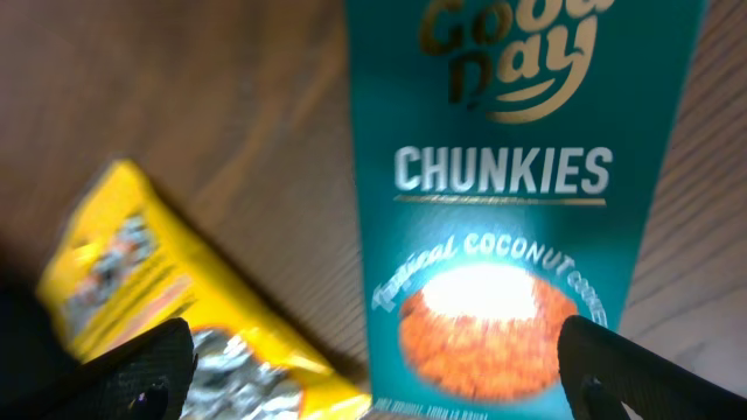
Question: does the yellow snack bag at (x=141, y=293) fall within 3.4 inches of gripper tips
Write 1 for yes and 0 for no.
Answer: 0

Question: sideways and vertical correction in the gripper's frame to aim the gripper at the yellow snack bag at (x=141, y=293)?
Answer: 4.1 inches to the left, 1.4 inches down

